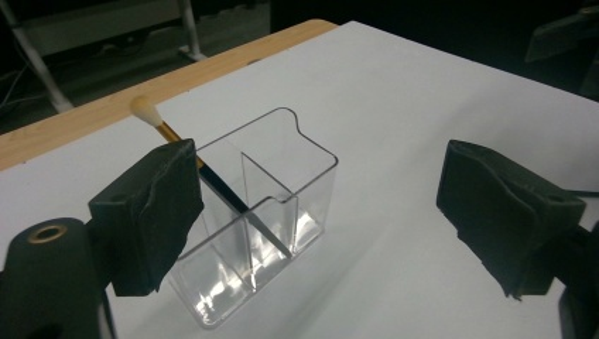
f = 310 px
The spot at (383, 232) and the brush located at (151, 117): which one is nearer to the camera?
I'd say the brush located at (151, 117).
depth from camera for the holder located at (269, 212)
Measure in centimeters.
I'd estimate 17.8cm.
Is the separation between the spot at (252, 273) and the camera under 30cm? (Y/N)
Y
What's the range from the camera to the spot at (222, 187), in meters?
Roughly 0.194m.
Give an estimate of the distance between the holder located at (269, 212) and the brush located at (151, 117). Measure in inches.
3.3in or so.
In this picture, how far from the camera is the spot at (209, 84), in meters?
It's roughly 0.441m from the lens.
